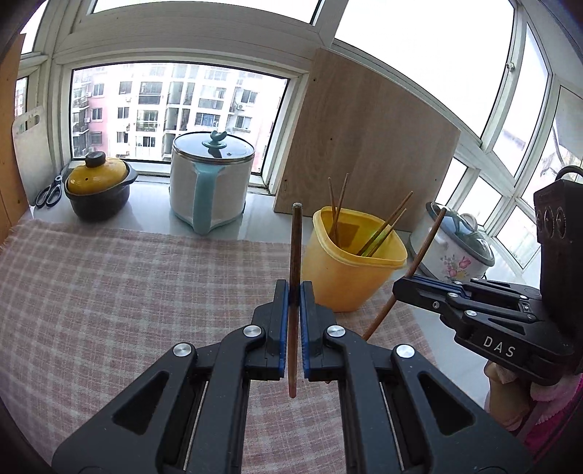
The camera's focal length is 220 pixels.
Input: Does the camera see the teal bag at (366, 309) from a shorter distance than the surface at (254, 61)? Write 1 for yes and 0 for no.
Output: This photo doesn't show any teal bag.
